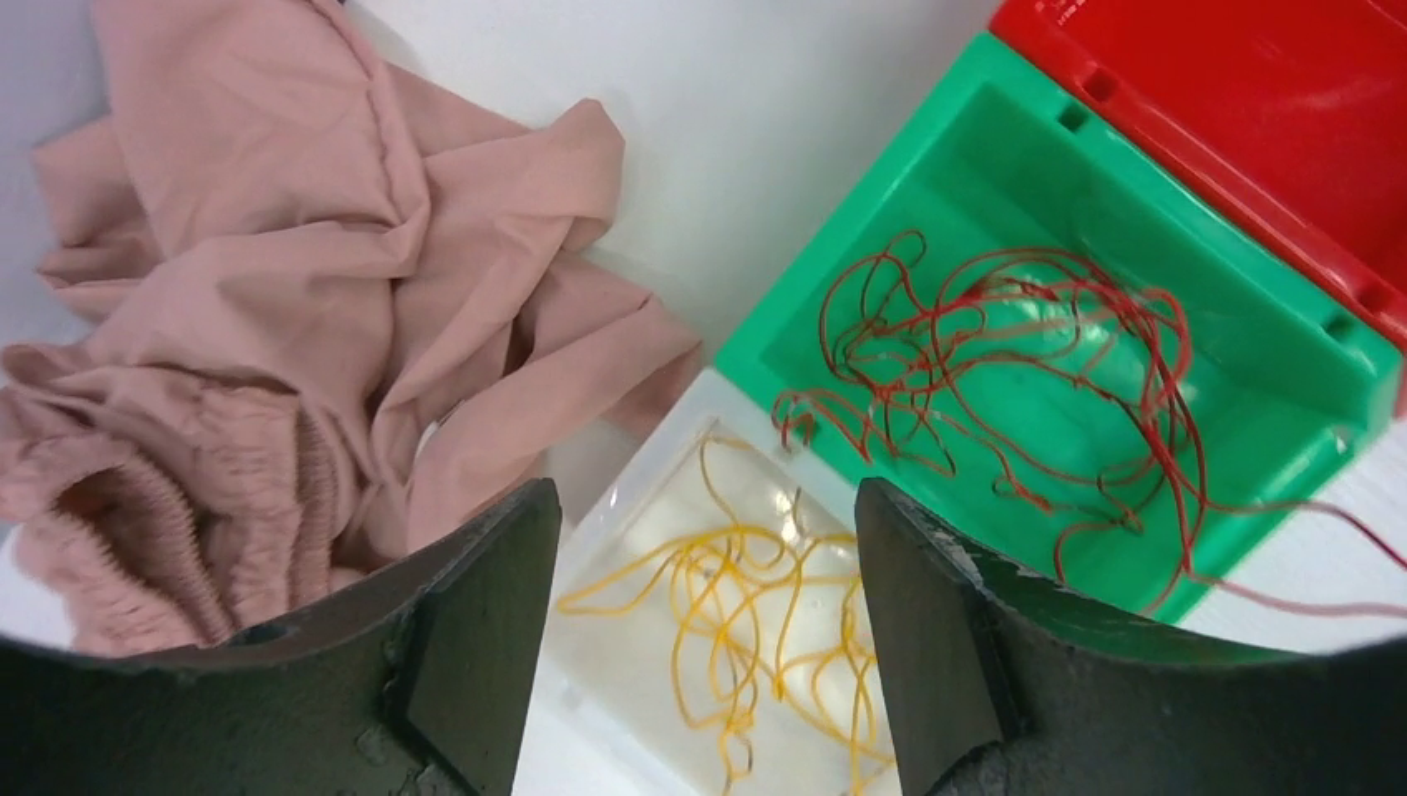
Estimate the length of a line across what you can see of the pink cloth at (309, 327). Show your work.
Physical size ≈ 22.2 cm
Endpoints: (97, 327), (682, 327)
Size in the image = 682 − 97 = 585 px
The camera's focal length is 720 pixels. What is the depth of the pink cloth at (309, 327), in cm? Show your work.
Distance from the camera = focal length × physical size ÷ size in the image = 720 × 22.2 ÷ 585 = 27.3 cm
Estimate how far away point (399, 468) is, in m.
0.289
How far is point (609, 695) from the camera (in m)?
0.284
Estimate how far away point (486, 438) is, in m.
0.249
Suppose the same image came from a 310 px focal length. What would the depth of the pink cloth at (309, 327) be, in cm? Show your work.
Distance from the camera = focal length × physical size ÷ size in the image = 310 × 22.2 ÷ 585 = 11.8 cm
